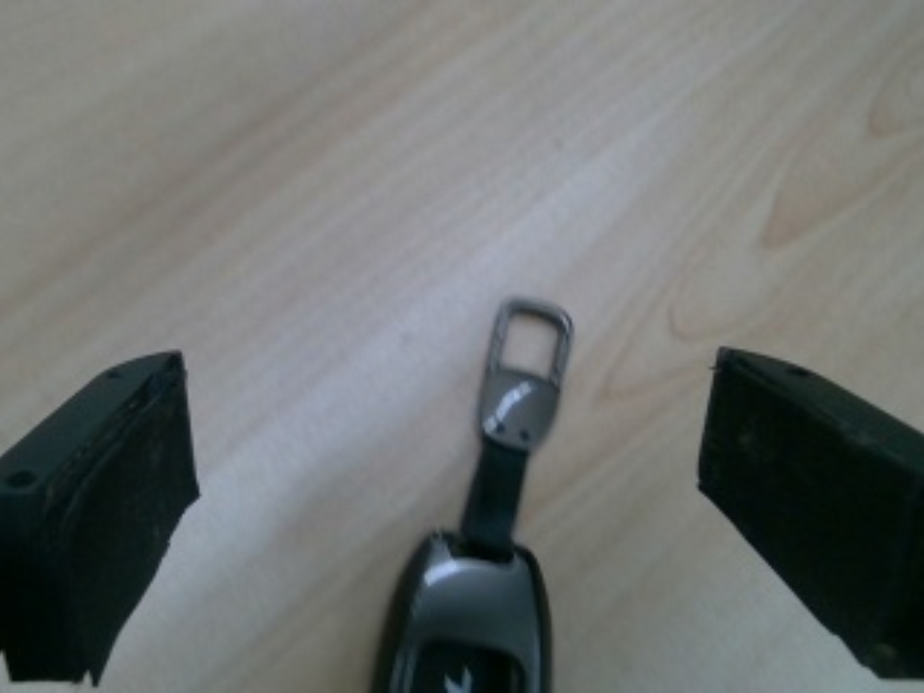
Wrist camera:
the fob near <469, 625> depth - 14 cm.
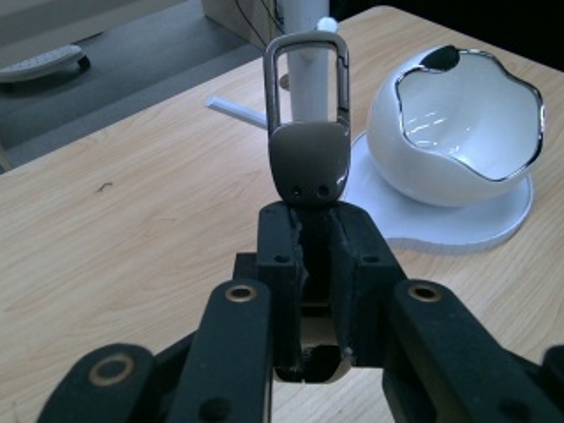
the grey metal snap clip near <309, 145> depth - 11 cm.
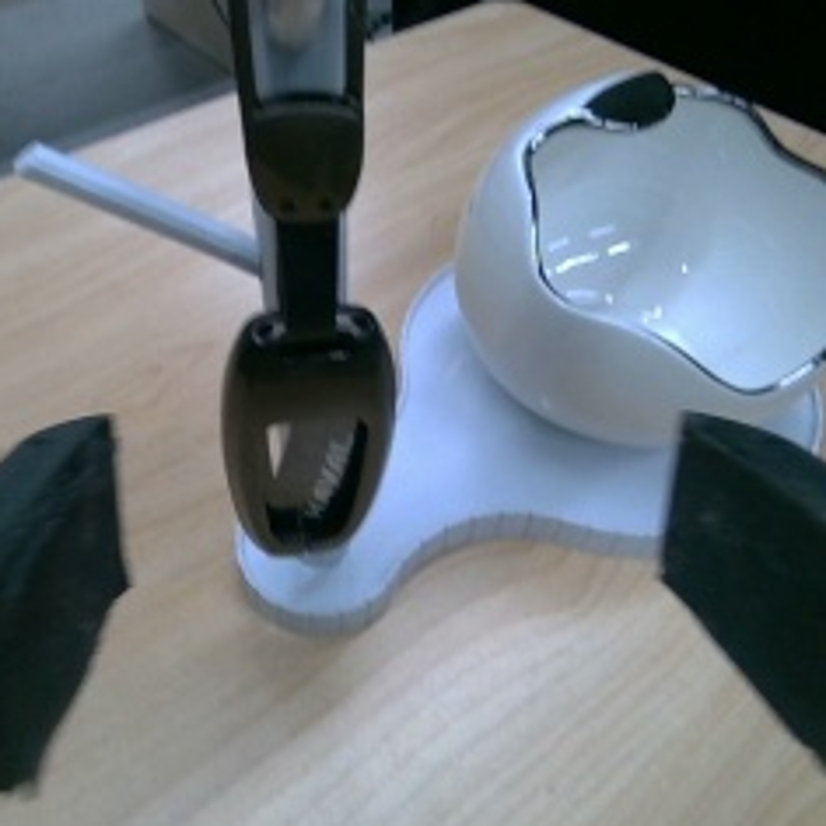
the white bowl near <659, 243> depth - 31 cm.
